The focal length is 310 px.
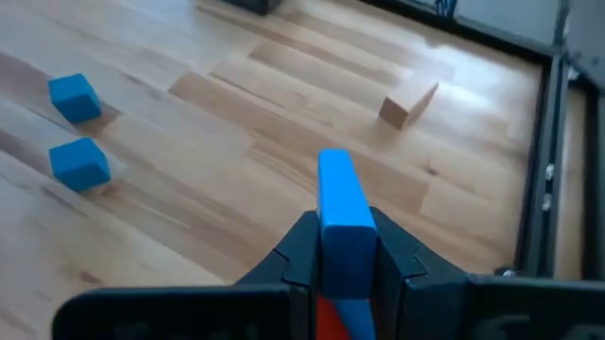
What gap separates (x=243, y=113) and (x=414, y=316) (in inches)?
11.67

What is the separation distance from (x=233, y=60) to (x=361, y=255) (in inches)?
13.19

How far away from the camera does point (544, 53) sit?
1.281ft

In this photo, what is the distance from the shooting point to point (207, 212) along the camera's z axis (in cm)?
26.7

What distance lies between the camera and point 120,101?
12.56 inches

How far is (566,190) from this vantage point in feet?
1.006

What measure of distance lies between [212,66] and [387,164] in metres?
0.228

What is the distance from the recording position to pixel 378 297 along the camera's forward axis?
0.074m

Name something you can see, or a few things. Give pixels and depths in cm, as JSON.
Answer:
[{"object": "blue bar", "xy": [342, 194], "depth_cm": 10.2}]

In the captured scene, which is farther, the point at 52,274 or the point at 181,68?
the point at 181,68

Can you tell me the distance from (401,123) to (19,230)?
0.354 m

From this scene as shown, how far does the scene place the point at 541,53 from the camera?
391 millimetres

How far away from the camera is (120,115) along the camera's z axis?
1.018 feet

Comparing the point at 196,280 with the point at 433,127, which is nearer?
the point at 196,280

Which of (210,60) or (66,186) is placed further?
(210,60)

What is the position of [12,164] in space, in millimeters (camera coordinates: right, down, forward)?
(-267, -6, 274)

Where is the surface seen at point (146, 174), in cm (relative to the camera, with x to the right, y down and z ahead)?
(-14.9, 0.3, 28.0)

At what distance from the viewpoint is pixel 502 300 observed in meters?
0.036
